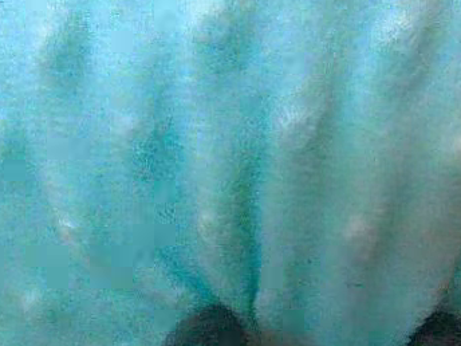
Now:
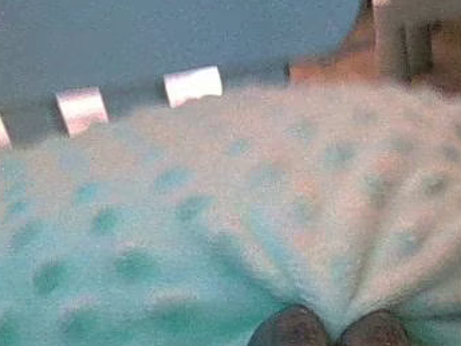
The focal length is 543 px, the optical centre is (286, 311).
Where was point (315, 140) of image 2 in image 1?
out of view
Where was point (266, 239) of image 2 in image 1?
moved
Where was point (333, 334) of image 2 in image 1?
moved
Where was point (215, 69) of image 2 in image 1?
out of view
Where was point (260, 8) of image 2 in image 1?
out of view
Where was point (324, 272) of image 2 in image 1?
moved
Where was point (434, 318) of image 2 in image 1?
moved
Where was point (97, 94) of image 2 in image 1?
out of view
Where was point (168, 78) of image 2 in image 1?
out of view
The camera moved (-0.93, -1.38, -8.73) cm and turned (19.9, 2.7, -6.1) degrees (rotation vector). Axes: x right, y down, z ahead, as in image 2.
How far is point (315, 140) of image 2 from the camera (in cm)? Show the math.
Same point in image 1: out of view, so can't triangulate
Estimated depth ≈ 14.1 cm
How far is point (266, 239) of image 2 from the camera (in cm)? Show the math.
Same point in image 1: it moved, so can't triangulate
Estimated depth ≈ 11.2 cm
